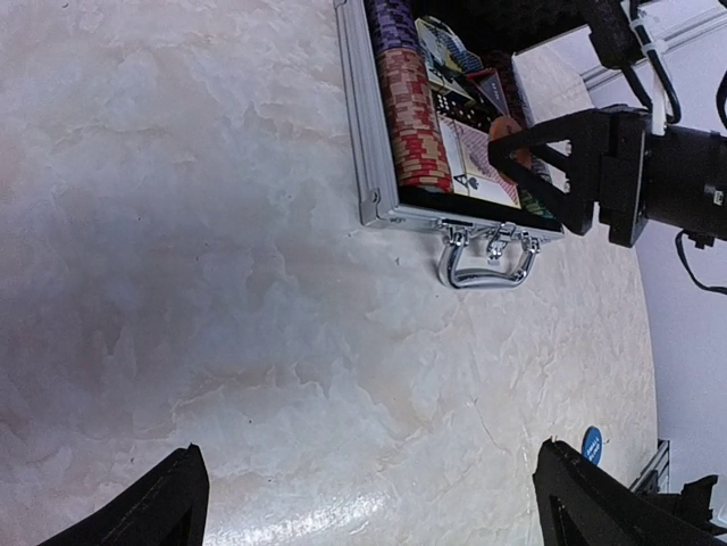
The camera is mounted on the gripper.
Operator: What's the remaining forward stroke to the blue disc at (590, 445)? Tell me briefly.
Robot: It's 17.4 cm.
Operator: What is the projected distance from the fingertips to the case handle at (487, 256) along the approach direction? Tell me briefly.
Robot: The case handle at (487, 256) is 19.6 cm ahead.
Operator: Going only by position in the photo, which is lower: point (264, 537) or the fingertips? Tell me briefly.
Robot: In the photo, point (264, 537) appears lower than the fingertips.
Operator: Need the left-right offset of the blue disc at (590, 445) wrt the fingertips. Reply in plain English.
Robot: Roughly 23.9 cm to the right for the blue disc at (590, 445).
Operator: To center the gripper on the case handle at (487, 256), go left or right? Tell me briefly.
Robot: That's right.
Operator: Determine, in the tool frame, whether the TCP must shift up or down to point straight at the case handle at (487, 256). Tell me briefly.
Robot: You'd move down.
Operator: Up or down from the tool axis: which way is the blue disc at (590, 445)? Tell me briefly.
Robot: Shift down.
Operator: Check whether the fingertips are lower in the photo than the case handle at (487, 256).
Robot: Yes.
